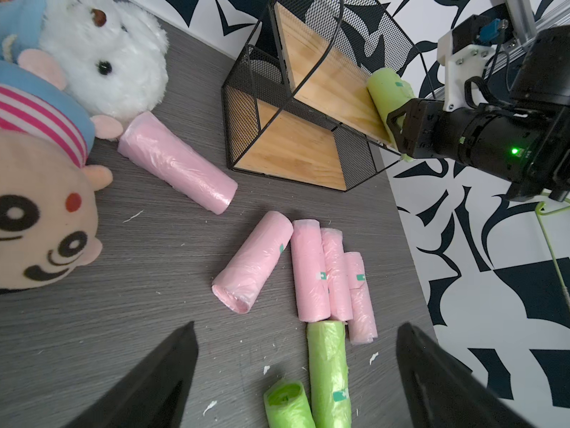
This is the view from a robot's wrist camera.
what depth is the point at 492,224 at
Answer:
I'd say 60 centimeters.
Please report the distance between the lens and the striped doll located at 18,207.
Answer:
Around 15 centimeters.
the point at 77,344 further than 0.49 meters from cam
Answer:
No.
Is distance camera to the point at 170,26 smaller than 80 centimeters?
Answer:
Yes.
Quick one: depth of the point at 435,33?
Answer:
About 55 centimeters.
